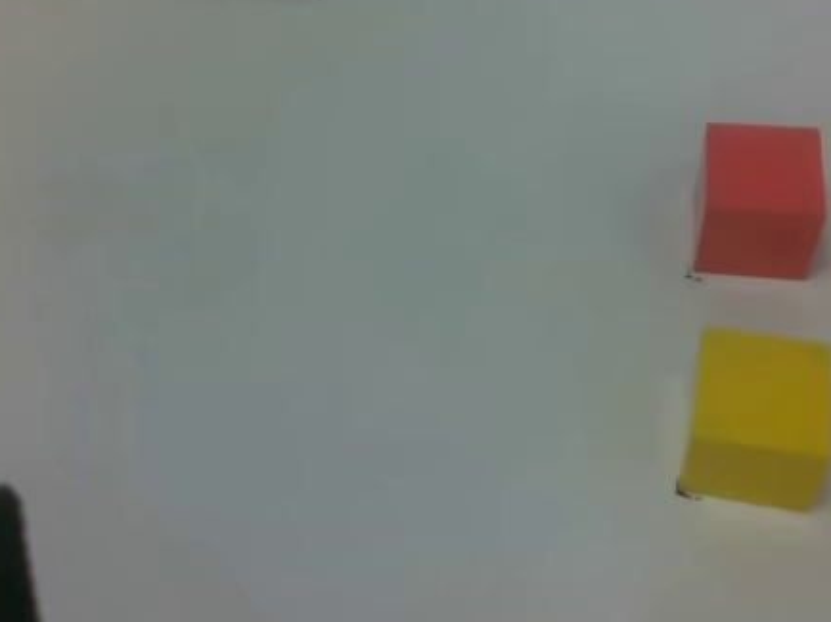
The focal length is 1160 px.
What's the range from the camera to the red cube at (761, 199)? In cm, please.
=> 40.5
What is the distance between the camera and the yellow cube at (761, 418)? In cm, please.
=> 35.4
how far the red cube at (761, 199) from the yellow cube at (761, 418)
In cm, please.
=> 8.6
